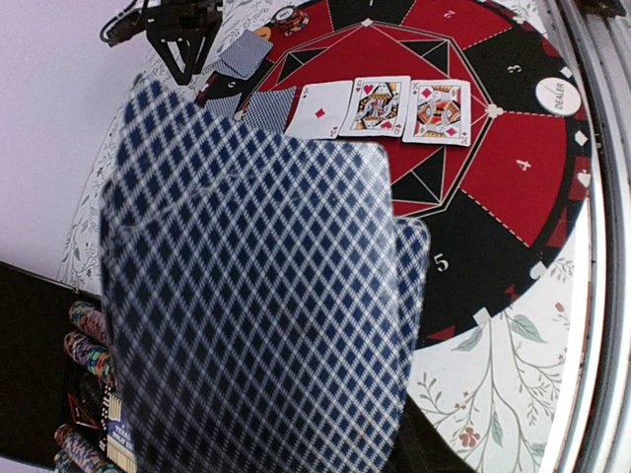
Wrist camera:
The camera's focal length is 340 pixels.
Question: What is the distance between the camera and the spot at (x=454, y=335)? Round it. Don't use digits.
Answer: nine inches

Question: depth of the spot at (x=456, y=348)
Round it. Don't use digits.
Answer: nine inches

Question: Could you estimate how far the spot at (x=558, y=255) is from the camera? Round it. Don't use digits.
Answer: nine inches

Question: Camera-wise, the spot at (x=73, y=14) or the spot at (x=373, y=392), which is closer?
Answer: the spot at (x=373, y=392)

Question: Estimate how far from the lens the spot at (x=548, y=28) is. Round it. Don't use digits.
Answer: eleven inches

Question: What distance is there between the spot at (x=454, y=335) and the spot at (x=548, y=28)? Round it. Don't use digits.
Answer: fourteen inches

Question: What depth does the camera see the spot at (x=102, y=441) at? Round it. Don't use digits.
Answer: twelve inches

